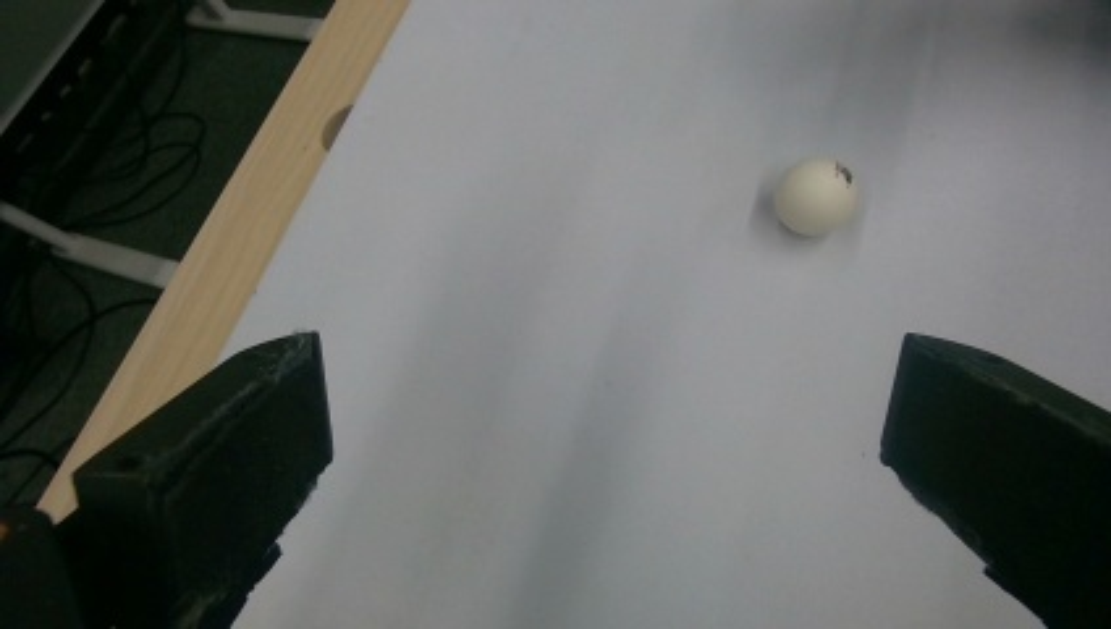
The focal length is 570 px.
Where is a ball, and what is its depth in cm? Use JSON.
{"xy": [816, 197], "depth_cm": 28.6}
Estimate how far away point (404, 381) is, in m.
0.338
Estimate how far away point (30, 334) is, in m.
1.375
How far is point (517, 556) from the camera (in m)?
0.289
